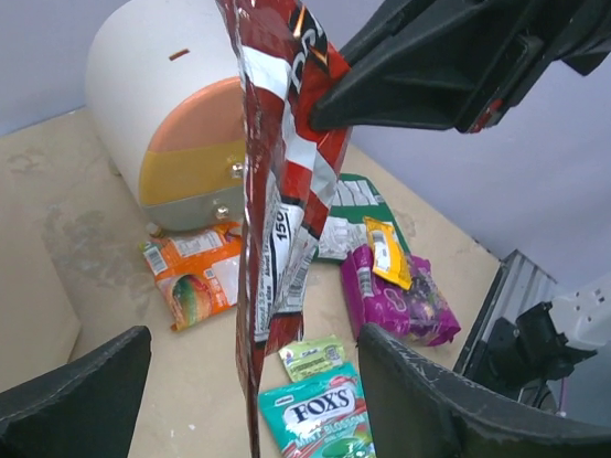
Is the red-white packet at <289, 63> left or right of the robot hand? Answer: right
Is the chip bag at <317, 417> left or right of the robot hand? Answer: right
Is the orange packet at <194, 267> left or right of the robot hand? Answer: left
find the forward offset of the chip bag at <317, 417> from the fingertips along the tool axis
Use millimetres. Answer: Something like 118 millimetres.
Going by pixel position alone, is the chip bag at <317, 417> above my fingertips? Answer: No.
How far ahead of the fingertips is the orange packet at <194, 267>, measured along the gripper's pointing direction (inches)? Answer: 11.1 inches more.
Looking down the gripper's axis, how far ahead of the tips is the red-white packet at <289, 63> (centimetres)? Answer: About 5.8 centimetres.
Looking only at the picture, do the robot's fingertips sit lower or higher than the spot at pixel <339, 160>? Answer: The robot's fingertips are lower in the picture.
